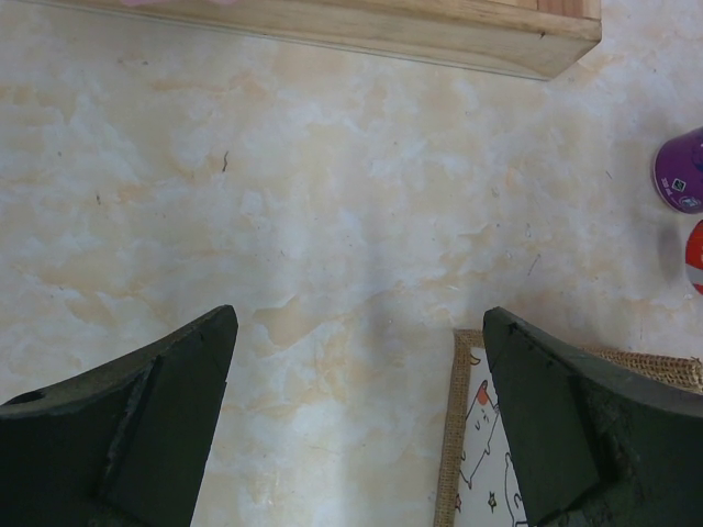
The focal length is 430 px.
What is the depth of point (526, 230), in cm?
32.0
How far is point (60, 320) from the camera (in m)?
0.24
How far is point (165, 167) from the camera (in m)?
0.27
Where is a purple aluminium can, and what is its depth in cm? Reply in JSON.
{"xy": [677, 170], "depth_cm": 33.2}
